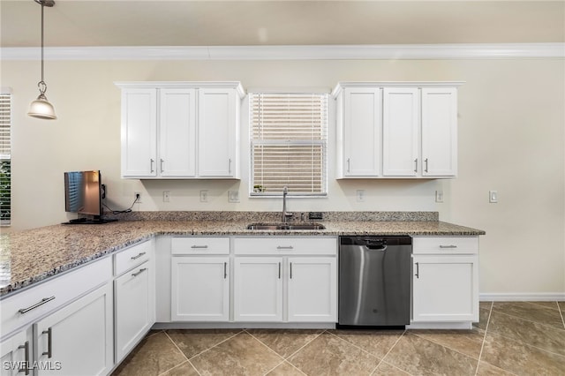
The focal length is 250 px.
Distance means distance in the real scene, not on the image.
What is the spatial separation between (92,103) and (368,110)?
9.76ft

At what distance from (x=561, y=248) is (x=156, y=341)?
13.7 ft

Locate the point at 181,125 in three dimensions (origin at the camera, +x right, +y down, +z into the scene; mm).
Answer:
(-981, -604, 2453)

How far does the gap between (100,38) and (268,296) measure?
304 centimetres

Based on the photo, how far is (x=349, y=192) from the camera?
2805 millimetres

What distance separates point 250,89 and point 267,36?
0.54m

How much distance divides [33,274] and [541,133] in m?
4.37

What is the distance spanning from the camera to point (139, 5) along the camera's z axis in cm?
211

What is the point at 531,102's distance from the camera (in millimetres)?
2760

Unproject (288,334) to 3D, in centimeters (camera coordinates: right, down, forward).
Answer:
(5, 125, 216)

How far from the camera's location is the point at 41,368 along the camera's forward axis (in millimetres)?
1142

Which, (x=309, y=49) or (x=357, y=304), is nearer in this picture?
(x=357, y=304)

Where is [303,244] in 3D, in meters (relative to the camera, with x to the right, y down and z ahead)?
(0.18, 0.48, 2.15)

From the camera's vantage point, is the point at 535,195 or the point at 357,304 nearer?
the point at 357,304

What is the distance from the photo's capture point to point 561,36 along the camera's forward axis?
101 inches

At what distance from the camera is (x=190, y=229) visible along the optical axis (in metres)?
2.19

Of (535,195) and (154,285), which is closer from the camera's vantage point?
(154,285)

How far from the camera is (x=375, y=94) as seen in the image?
2451 millimetres

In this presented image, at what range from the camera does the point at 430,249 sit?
7.08 ft

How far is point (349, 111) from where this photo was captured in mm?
2473

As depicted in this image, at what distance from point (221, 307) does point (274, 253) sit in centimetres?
64
